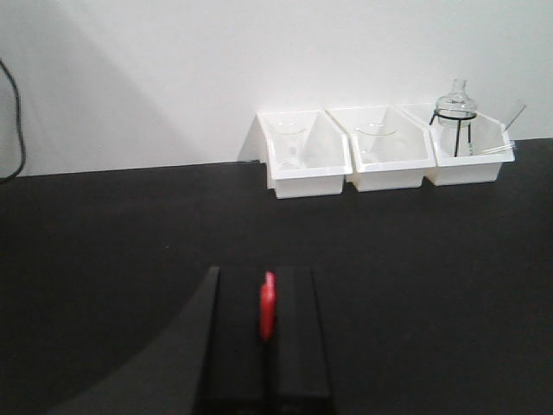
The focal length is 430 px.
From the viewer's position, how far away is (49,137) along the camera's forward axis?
91.3 centimetres

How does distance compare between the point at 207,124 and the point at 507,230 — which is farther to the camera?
the point at 207,124

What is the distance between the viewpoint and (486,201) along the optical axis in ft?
2.615

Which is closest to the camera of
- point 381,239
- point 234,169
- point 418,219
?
point 381,239

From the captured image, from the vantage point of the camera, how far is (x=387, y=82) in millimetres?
969

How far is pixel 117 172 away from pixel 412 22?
0.716m

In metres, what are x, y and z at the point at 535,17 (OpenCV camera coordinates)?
(0.592, -0.380, 0.950)

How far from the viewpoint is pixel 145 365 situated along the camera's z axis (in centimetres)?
7.7

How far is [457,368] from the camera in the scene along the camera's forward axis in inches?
18.28

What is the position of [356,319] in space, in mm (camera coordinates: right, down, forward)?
(111, 161, 532)

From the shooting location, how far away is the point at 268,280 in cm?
10.7

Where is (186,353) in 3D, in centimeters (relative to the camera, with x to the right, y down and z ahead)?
(-1.5, 3.1, 8.1)

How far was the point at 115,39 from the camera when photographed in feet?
2.787

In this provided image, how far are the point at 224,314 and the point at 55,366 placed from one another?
475 millimetres

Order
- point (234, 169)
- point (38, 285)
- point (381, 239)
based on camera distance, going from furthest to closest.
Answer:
point (234, 169) → point (381, 239) → point (38, 285)

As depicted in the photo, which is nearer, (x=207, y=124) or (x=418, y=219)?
(x=418, y=219)

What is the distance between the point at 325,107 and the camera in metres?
0.974

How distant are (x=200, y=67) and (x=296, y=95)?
8.54 inches

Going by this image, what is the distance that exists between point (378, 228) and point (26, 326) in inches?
20.90

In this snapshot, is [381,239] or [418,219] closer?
[381,239]

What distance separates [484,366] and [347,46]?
0.676 m

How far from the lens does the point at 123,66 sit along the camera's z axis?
873 mm

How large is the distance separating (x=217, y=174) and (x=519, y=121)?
74.1 centimetres
